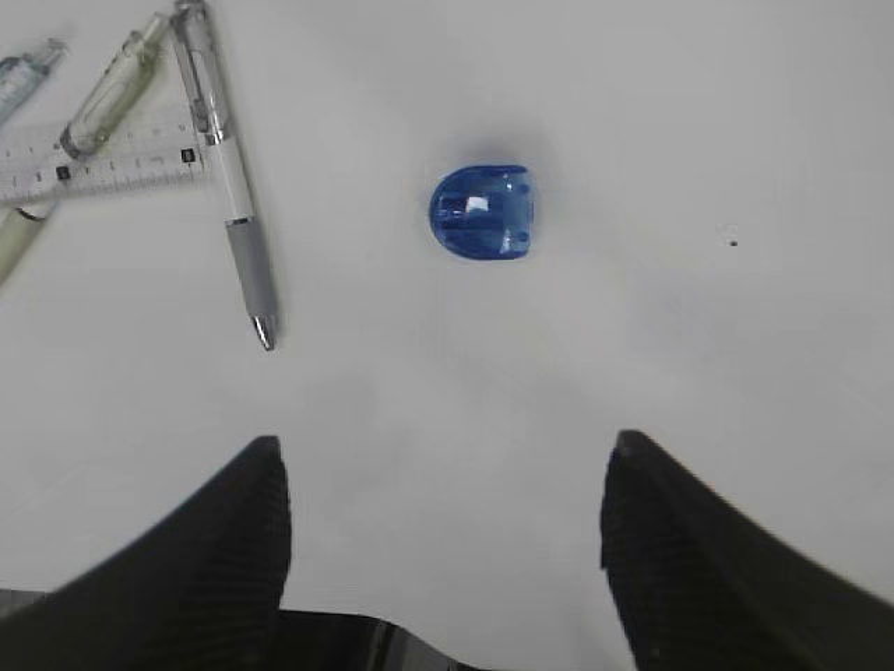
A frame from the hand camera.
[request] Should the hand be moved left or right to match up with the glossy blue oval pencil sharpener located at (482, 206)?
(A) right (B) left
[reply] A
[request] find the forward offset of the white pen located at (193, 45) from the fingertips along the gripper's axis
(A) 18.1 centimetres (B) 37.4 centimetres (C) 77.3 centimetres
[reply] A
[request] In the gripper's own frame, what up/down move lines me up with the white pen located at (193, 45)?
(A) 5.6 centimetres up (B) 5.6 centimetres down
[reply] A
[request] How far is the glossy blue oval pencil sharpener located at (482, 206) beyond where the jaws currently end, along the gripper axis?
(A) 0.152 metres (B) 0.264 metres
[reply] A
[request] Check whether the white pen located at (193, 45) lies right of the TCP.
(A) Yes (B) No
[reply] B
